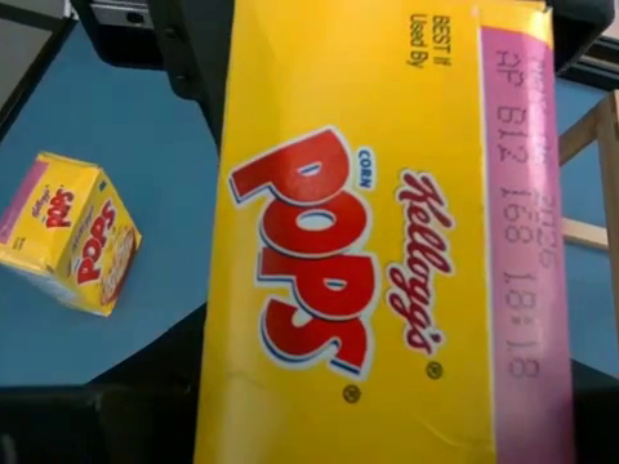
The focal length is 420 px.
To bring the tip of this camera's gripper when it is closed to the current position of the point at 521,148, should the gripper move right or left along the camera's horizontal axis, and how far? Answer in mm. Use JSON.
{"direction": "right", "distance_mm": 26}

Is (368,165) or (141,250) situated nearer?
(368,165)

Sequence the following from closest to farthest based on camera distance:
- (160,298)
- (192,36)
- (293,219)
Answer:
1. (293,219)
2. (192,36)
3. (160,298)

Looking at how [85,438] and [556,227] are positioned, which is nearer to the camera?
[85,438]

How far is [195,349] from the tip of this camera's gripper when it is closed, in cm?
4.9

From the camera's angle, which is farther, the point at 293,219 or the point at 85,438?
the point at 293,219

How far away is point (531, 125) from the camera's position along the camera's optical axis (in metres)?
0.066

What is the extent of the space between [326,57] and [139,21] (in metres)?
0.123

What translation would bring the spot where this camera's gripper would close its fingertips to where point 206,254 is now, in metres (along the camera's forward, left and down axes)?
(0.253, 0.096, 0.003)

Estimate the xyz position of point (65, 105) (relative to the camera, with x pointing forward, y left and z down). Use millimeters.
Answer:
(394, 237, -123)

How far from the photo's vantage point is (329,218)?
6.3 centimetres

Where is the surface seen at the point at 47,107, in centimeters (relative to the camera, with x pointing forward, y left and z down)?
(39.0, 25.3, -12.0)

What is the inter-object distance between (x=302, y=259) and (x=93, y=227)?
0.243m

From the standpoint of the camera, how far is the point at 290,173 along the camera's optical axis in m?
0.065

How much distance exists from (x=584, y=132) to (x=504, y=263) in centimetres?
30.2

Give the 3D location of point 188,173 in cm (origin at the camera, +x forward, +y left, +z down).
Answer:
(38.9, 11.3, -5.5)

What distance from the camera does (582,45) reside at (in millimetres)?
152

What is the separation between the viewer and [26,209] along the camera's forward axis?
228 mm

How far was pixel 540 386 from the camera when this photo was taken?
57mm

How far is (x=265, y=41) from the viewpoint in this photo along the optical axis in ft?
0.228

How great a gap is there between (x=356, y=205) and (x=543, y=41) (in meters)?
0.043

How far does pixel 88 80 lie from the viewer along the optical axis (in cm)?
40.9

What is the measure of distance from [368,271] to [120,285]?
32.0cm

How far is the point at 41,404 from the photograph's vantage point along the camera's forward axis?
0.110 ft

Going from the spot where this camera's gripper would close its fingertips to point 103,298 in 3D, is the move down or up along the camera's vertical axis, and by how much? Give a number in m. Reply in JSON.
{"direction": "down", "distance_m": 0.033}

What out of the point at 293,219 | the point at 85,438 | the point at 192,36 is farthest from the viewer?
the point at 192,36
